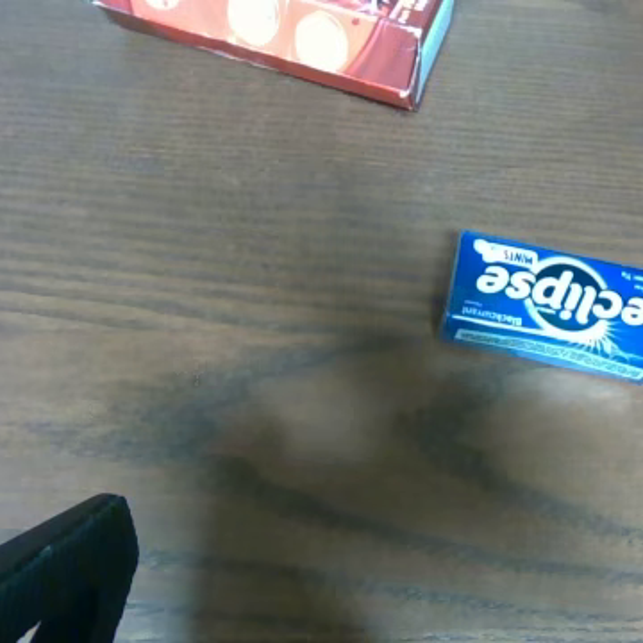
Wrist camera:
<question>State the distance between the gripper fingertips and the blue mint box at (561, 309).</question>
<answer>12 cm</answer>
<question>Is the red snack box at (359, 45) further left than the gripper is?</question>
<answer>Yes</answer>
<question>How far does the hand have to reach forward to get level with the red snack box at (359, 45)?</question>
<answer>18 cm</answer>
